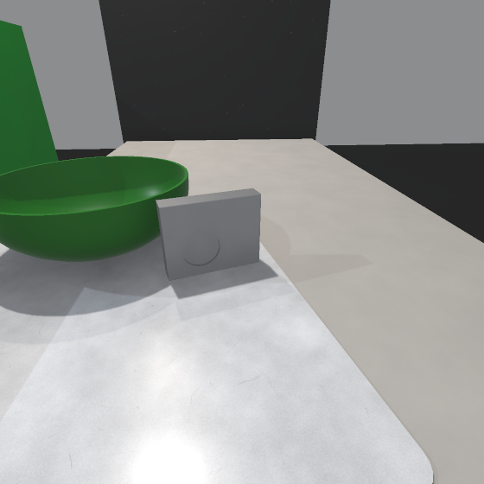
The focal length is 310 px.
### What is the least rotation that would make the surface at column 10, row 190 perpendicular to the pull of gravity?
approx. 81°

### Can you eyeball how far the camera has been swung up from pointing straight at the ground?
approx. 62°

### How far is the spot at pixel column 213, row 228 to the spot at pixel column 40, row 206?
approx. 25 centimetres

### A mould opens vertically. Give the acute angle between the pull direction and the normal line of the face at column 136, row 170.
approx. 80°

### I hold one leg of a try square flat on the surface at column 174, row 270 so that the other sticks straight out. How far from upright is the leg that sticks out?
approx. 90°

